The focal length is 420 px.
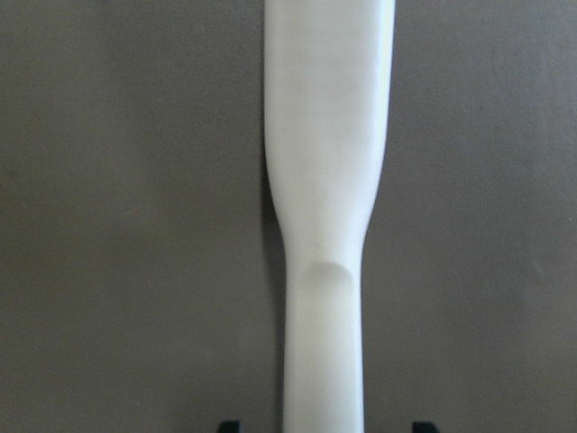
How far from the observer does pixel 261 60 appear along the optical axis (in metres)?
0.18

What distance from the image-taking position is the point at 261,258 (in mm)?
192

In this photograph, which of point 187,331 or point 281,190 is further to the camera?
point 187,331

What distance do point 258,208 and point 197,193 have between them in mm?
28

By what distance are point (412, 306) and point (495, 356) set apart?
0.158 ft

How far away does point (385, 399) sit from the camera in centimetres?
20.1

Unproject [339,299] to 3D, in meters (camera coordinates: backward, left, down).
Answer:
(-0.160, -0.019, 0.032)

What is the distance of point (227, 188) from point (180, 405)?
106 millimetres

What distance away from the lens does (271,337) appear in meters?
0.20

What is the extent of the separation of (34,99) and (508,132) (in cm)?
21.0

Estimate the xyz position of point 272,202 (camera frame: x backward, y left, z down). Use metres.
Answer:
(-0.190, 0.008, -0.006)

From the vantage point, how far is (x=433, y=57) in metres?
0.18

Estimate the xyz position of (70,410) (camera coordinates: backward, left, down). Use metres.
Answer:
(-0.199, 0.105, 0.094)

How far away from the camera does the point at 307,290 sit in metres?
0.16

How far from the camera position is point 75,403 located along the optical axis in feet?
0.65

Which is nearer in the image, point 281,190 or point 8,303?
point 281,190

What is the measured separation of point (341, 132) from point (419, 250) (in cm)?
6.9

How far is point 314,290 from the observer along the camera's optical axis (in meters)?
0.16

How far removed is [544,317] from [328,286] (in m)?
0.12

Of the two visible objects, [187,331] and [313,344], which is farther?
[187,331]

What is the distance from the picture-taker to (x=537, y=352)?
20.0 cm
